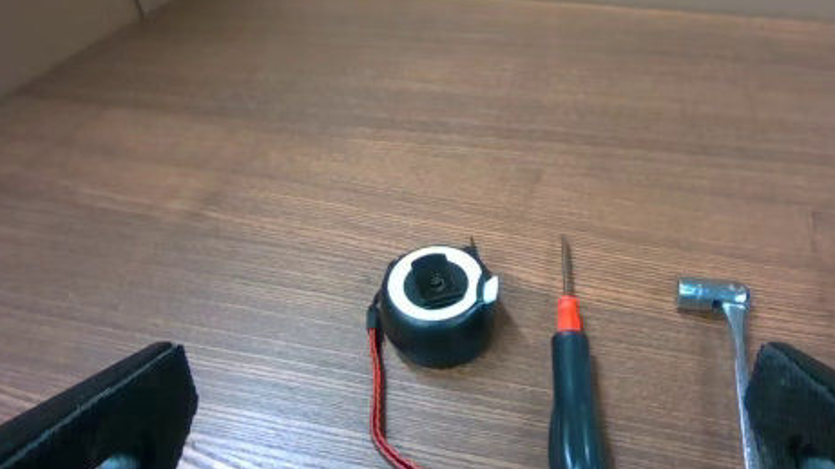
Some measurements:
[INFO] the screwdriver at (x=576, y=459) side relative to gripper (left/right): Right
[INFO] gripper advance to level with the screwdriver at (x=576, y=459): 7.9 cm
[INFO] the screwdriver at (x=576, y=459) up/down from approach axis (gripper frame): Down by 12.6 cm
